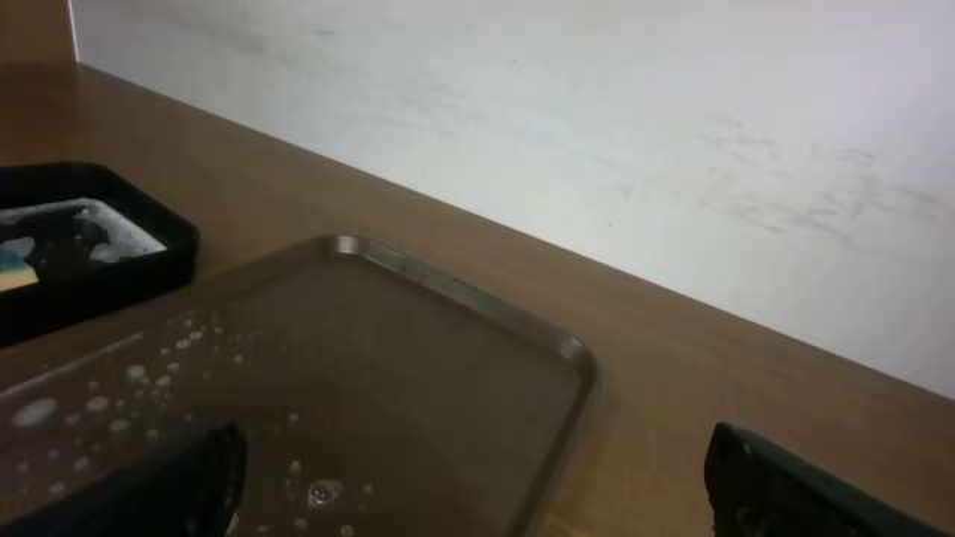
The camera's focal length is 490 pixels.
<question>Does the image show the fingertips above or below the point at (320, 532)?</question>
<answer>Above</answer>
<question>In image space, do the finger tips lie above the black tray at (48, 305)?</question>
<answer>No</answer>
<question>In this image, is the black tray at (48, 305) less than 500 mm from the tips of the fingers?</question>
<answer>Yes</answer>
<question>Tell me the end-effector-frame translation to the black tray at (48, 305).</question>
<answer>Left: 276 mm, down: 80 mm, forward: 198 mm</answer>
